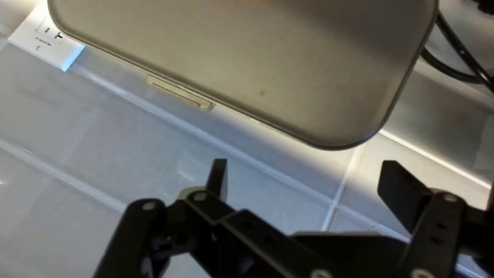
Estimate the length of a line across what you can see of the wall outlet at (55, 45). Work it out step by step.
Physical size ≈ 7.3 cm
Edges: (25, 19), (74, 61)
Apparent size = √((74 - 25)² + (61 - 19)²) = 65 px
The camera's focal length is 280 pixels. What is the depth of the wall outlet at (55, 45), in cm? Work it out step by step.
Distance = focal length × physical size / apparent size = 280 × 7.3 / 65 = 31.4 cm
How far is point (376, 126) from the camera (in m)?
0.154
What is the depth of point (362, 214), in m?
0.308
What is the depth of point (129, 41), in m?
0.177
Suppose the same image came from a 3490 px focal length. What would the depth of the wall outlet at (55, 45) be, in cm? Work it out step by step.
Distance = focal length × physical size / apparent size = 3490 × 7.3 / 65 = 392.0 cm
